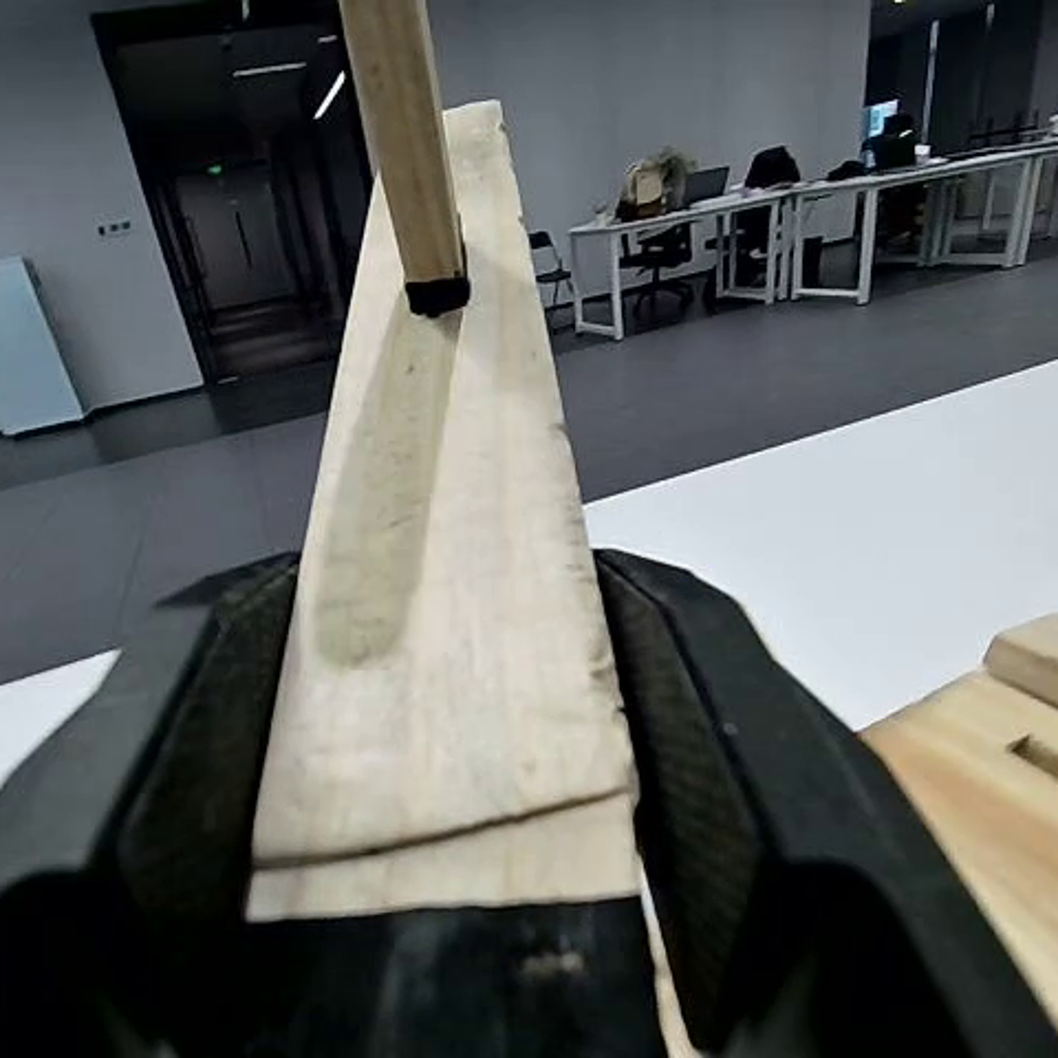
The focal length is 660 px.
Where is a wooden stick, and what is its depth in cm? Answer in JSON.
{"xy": [384, 31], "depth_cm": 9.0}
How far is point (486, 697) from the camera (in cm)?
7.5
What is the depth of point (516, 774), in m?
0.068
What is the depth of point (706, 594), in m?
0.077
